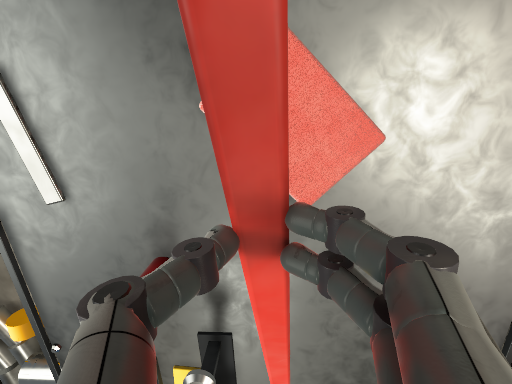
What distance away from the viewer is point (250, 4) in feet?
0.20

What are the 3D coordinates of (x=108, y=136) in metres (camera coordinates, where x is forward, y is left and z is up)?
(0.526, 0.326, 0.123)

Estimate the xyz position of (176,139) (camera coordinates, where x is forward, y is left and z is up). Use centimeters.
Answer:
(51.8, 17.3, 11.4)

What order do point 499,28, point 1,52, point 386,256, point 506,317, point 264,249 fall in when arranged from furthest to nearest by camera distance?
point 506,317 → point 1,52 → point 499,28 → point 264,249 → point 386,256

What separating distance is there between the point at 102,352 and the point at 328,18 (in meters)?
0.54

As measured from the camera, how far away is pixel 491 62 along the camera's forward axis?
1.423 feet

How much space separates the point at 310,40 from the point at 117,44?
0.37 meters

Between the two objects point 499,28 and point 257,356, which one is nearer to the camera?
point 499,28

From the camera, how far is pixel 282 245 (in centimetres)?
13.0

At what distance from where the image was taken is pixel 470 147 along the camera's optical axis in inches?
18.95

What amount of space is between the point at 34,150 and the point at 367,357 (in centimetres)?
99.8

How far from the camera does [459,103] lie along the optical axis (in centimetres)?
45.8

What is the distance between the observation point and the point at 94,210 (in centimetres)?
58.7

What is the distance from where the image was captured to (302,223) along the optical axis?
108 millimetres

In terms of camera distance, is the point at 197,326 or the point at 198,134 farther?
the point at 197,326

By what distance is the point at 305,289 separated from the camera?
61.6 centimetres

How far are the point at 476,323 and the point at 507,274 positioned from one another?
77.1 cm

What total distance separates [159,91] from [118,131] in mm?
131

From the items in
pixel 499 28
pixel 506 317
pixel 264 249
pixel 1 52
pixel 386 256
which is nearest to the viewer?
pixel 386 256

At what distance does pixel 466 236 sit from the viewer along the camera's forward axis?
541 millimetres

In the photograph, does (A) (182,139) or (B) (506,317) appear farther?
(B) (506,317)

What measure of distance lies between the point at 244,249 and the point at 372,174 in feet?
1.53

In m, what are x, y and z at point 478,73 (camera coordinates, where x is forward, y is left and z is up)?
(0.440, -0.411, 0.219)
